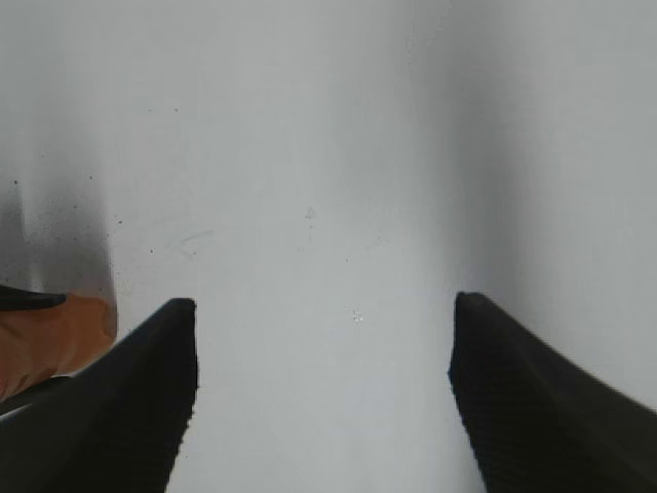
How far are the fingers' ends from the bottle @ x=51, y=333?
Around 30.7 centimetres, I'd say.
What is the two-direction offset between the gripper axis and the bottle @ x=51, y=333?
Shift 18.8 centimetres left and 14.0 centimetres down.
